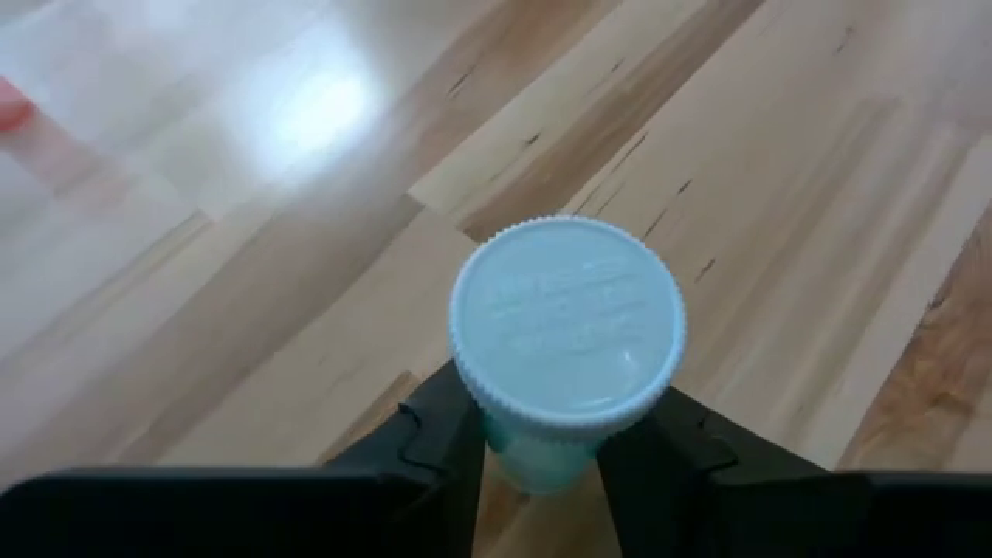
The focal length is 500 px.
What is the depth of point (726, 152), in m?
0.15
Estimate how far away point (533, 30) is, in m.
0.19
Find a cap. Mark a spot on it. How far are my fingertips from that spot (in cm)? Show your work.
Where the fingertips would meet: pixel (545, 371), depth ≈ 11.0 cm
Cap: pixel (566, 318), depth ≈ 5.9 cm
Ahead = object depth − fingertip depth = 5.9 − 11.0 = -5.1 cm
Right of the fingertips ≈ -0.2 cm
Down from the fingertips ≈ -1.5 cm
Straight-line distance = √(ahead² + right² + down²) = √((-5.1)² + (-0.2)² + (-1.5)²) = 5.3 cm
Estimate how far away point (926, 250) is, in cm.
12.4
